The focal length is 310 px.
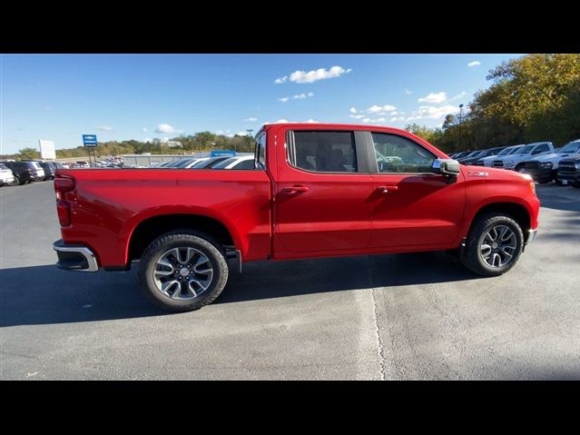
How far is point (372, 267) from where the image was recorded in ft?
14.8

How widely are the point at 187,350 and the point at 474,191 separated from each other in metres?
3.64

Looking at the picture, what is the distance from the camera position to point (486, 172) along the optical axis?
3.87 m

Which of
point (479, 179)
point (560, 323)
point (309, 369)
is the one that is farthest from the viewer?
point (479, 179)

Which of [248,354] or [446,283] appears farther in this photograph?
[446,283]

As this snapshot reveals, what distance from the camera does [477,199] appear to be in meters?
3.79

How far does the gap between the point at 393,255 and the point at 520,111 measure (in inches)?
1471

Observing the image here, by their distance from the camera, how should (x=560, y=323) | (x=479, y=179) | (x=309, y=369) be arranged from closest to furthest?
(x=309, y=369) → (x=560, y=323) → (x=479, y=179)

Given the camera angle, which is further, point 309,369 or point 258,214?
point 258,214

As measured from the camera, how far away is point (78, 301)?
368cm

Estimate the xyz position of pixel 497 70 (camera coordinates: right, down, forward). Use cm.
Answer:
(2373, -1679, 3516)

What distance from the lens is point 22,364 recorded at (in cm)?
257

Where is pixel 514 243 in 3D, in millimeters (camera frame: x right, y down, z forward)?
(2893, 340, 3977)

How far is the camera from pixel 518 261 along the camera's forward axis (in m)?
4.50

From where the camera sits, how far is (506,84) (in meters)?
33.7

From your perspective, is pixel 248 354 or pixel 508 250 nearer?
pixel 248 354

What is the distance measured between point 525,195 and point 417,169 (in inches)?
60.0

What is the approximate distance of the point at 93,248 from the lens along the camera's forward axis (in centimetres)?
311

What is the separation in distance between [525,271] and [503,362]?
232cm

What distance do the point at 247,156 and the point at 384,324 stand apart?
7647mm

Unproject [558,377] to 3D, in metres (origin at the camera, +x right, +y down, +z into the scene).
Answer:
(1.94, 1.16, 2.23)

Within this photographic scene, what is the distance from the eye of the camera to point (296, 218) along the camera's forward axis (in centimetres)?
337

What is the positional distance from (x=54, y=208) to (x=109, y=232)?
407 inches
